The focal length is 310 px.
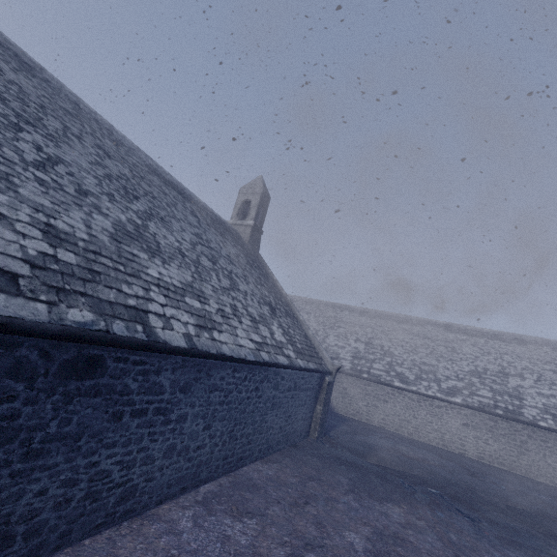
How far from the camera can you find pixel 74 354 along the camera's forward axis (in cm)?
400

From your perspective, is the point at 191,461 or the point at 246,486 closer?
the point at 191,461

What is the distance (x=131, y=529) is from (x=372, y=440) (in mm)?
14244

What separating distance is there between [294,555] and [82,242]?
252 inches

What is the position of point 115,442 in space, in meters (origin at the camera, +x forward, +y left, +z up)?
(4.75, 2.49, -2.50)

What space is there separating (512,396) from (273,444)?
17746mm

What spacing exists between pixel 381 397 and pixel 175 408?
753 inches

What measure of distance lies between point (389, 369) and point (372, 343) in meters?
3.12

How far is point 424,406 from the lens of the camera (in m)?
20.6

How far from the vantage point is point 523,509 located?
11628mm

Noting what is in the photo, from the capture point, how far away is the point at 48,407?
12.5ft

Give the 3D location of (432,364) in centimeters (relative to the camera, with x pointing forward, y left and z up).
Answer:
(2304, -1130, -626)

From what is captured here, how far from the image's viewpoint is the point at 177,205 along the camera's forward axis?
11.0m

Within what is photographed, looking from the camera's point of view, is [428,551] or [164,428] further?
[428,551]

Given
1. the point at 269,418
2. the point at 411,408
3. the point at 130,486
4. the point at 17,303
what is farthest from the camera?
the point at 411,408

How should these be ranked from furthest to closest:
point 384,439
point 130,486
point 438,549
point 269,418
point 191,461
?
point 384,439 → point 269,418 → point 438,549 → point 191,461 → point 130,486

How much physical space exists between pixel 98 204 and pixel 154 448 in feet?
15.7

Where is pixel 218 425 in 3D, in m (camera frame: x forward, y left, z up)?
(7.19, 1.40, -3.37)

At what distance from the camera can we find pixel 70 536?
14.1 feet

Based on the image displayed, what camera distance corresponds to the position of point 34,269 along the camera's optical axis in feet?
12.6

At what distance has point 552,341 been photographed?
2397 centimetres

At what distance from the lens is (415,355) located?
24015 millimetres

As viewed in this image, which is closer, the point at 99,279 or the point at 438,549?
the point at 99,279
